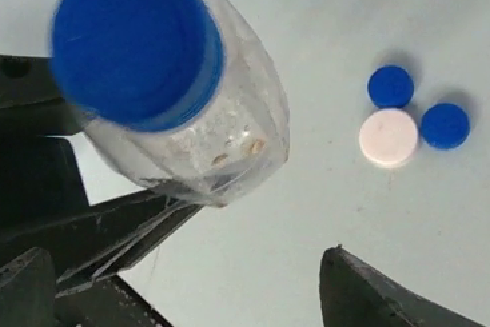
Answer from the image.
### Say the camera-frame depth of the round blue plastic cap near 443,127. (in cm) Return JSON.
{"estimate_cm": 37.7}

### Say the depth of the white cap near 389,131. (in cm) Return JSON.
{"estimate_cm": 39.2}

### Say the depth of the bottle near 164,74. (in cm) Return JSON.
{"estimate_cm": 9.7}

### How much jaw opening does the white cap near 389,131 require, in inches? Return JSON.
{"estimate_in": 1.6}

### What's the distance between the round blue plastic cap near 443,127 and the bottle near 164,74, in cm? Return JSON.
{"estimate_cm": 32.9}

